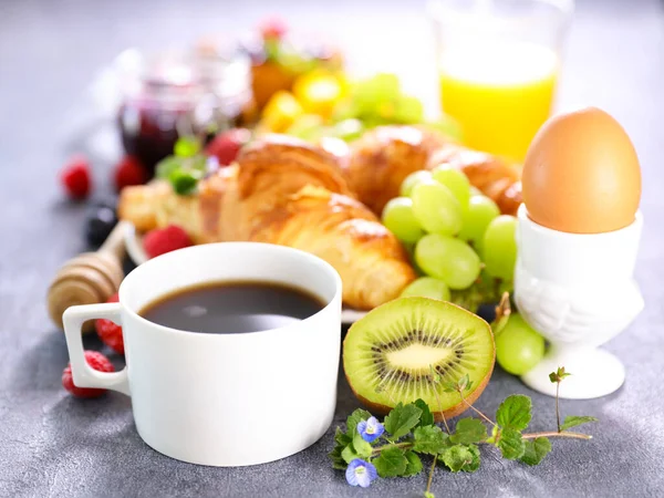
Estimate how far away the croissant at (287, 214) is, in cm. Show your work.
Opposite edges: (127, 188), (403, 288)
True size ≈ 13.8 cm
Size in the image = √((403 − 127)² + (288 − 188)²) = 294 px
Focal length ≈ 1040 px
Depth = focal length × true size ÷ size in the image = 1040 × 13.8 ÷ 294 = 48.8 cm
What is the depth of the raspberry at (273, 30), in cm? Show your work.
Opposite edges: (260, 29), (286, 29)
True size ≈ 2.0 cm
Size in the image = 286 − 260 = 26 px
Depth = focal length × true size ÷ size in the image = 1040 × 2.0 ÷ 26 = 80.0 cm
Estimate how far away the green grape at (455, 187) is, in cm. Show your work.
Opposite edges: (433, 169), (468, 205)
True size ≈ 2.3 cm
Size in the image = √((468 − 433)² + (205 − 169)²) = 50 px
Depth = focal length × true size ÷ size in the image = 1040 × 2.3 ÷ 50 = 47.8 cm
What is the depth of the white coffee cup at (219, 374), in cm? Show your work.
Opposite edges: (67, 354), (340, 354)
True size ≈ 9.8 cm
Size in the image = 340 − 67 = 273 px
Depth = focal length × true size ÷ size in the image = 1040 × 9.8 ÷ 273 = 37.3 cm
